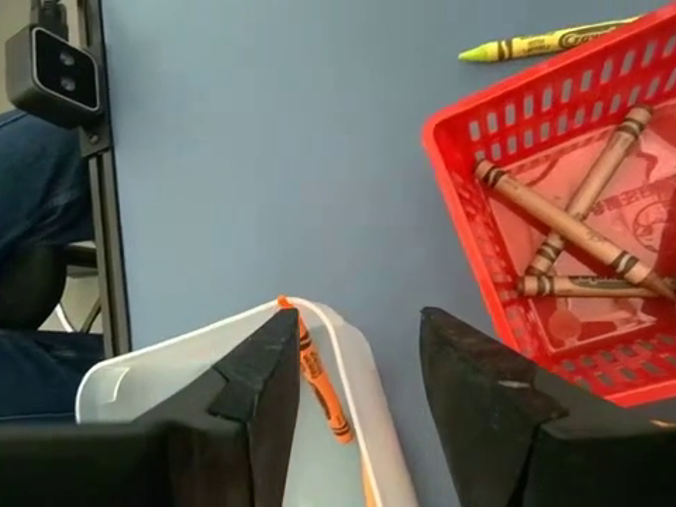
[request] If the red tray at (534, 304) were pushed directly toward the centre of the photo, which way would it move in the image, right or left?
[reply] left
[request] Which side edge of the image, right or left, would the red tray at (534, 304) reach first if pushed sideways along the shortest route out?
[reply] right
